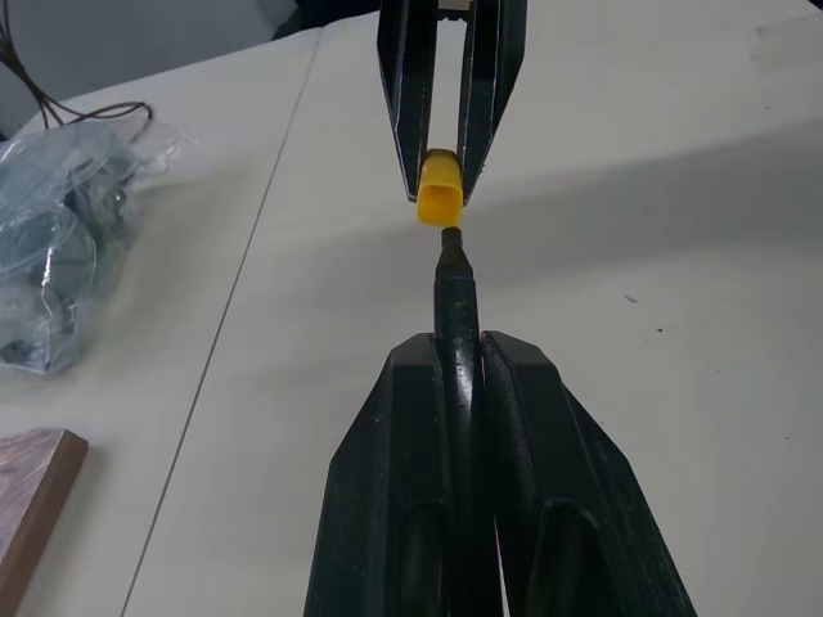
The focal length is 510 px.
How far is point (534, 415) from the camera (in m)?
0.067
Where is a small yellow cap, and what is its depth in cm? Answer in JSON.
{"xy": [439, 193], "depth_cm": 12.3}
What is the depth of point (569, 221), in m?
0.266
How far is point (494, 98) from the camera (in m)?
0.135
